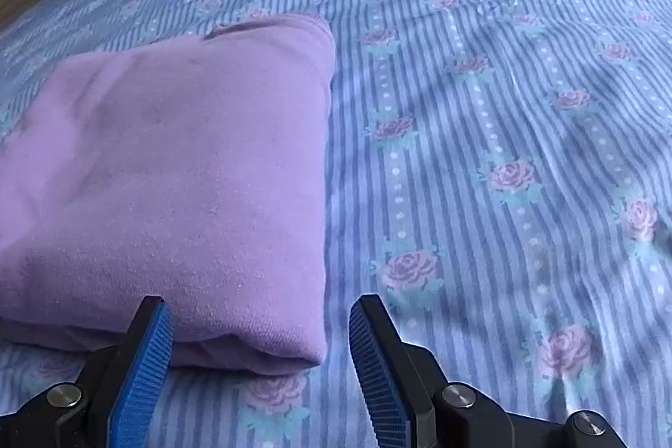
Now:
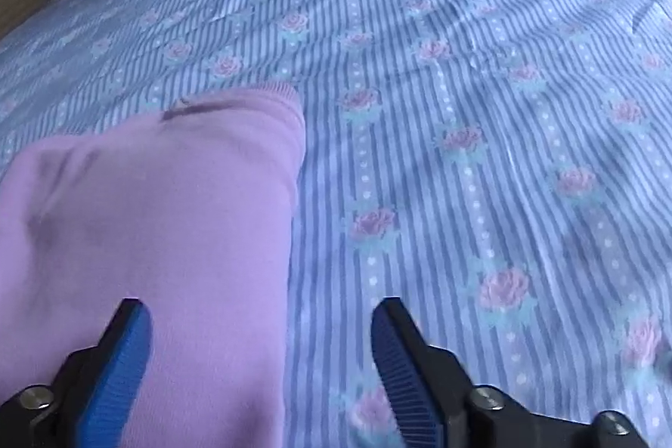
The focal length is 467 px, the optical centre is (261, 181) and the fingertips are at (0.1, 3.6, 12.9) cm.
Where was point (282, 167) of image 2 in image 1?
[318, 69]
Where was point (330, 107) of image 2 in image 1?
[353, 43]
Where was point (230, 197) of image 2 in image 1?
[276, 85]
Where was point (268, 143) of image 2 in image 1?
[306, 50]
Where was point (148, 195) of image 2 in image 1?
[204, 81]
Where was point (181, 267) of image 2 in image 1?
[238, 137]
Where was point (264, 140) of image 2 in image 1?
[302, 48]
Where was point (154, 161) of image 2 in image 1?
[209, 58]
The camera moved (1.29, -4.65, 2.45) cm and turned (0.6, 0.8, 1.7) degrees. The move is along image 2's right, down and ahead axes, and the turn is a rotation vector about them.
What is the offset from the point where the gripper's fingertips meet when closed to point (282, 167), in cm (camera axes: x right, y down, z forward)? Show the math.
In image 1: (318, 69)
Lens distortion: small
With the camera's turn undone = (318, 69) rotated by (-0.6, -0.8, -1.7) degrees = (308, 73)
Shift in y = 73 - 167 = -94 px
Pixels from centre = 73 - 181 = -108 px
Depth = (focal length × move down - pixels from centre × move ahead) / shift = (467 × (-4.65) - (-108) × 2.45) / (-94) = (-2171.55 - (-264.6)) / (-94) = -1906.95 / (-94) = 20.3 cm
Right of the camera = (x - centre x) × depth / focal length = (282 - 261) × 20.3 / 467 = 0.9 cm
Down from the camera = (y - centre y) × depth / focal length = (167 - 181) × 20.3 / 467 = -0.6 cm
Offset = (right, down, depth) - fingertips = (0.9, -0.6, 20.3) - (0.1, 3.6, 12.9) = (0.8, -4.2, 7.4) cm
Between the fingers? no
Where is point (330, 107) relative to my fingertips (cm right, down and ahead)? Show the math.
In image 1: (353, 43)
Lens distortion: too large to triangulate
Depth ≈ 26.9 cm
Right of the camera = (x - centre x) × depth / focal length = (330 - 261) × 26.9 / 467 = 4.0 cm
Down from the camera = (y - centre y) × depth / focal length = (107 - 181) × 26.9 / 467 = -4.3 cm
Offset = (right, down, depth) - fingertips = (4.0, -4.3, 26.9) - (0.1, 3.6, 12.9) = (3.9, -7.9, 14.0) cm
Between the fingers? no
